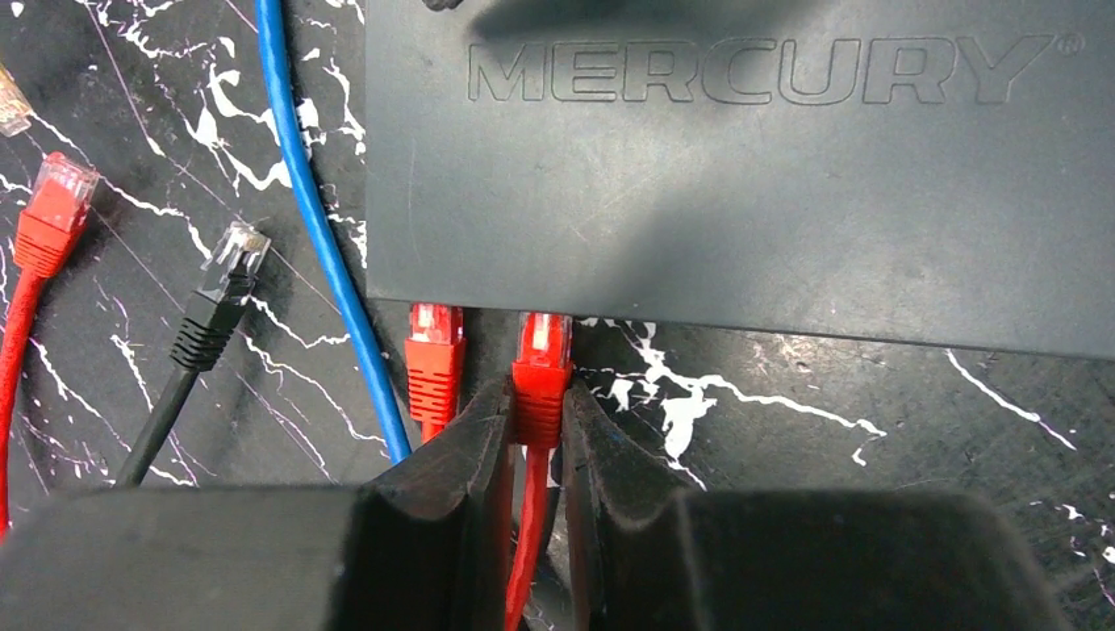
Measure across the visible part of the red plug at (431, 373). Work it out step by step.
Physical size ≈ 1.3 cm
Endpoints: (408, 373), (460, 373)
Apparent size = 460 − 408 = 52 px
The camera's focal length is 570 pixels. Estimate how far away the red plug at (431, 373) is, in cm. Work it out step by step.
Distance = focal length × physical size ÷ apparent size = 570 × 1.3 ÷ 52 = 14.2 cm
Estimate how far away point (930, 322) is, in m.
0.11
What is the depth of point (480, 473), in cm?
8.4
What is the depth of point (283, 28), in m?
0.15
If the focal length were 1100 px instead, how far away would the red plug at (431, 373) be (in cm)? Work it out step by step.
Distance = focal length × physical size ÷ apparent size = 1100 × 1.3 ÷ 52 = 27.5 cm
